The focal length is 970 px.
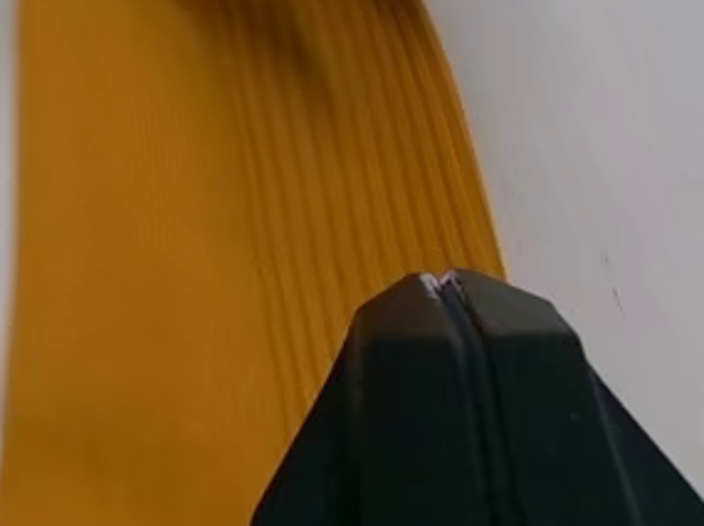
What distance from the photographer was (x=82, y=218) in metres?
0.150

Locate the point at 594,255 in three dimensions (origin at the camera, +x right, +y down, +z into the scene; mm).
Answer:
(39, -1, 156)

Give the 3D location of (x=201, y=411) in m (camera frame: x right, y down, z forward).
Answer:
(-0.020, 0.020, 0.133)

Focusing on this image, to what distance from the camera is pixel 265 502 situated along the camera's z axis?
69mm

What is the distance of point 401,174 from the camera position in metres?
0.156

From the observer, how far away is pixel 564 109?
17.2 cm

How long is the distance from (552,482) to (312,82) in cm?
11.3

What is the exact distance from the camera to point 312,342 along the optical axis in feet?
0.460

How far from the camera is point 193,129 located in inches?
6.26

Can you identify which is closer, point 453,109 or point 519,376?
point 519,376

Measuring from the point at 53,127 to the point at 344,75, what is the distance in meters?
0.050

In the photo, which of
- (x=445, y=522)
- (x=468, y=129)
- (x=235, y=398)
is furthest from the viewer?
(x=468, y=129)

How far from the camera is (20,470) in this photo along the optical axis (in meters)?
0.130

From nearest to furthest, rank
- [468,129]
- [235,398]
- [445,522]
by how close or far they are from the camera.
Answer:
[445,522] < [235,398] < [468,129]

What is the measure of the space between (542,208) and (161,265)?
2.47 inches

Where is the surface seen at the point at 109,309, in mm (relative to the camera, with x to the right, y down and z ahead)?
(-35, 7, 142)

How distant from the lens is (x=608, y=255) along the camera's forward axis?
156 mm

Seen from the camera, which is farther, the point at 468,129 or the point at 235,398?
the point at 468,129

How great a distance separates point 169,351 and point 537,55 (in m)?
0.089

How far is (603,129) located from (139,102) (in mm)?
81

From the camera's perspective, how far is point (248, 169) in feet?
0.512
